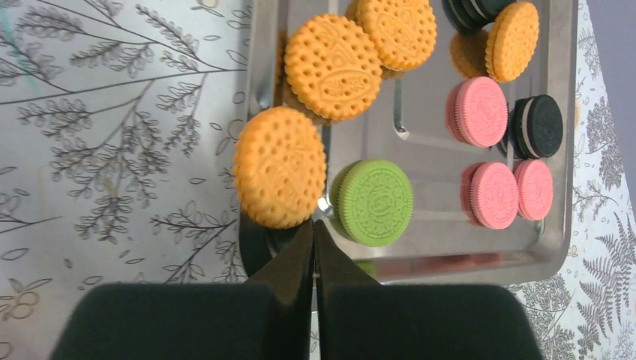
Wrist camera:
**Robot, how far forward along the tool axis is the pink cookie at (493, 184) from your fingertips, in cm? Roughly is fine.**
Estimated 6 centimetres.

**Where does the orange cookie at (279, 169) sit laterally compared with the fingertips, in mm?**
Maybe 14 millimetres to the left.

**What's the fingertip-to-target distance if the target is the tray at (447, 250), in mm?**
Around 102 millimetres, I'd say.

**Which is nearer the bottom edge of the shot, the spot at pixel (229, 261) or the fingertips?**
The spot at pixel (229, 261) is nearer the bottom of the shot than the fingertips.

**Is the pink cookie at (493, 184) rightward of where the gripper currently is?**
Yes

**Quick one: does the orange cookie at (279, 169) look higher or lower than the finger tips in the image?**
In the image, the orange cookie at (279, 169) appears higher than the finger tips.

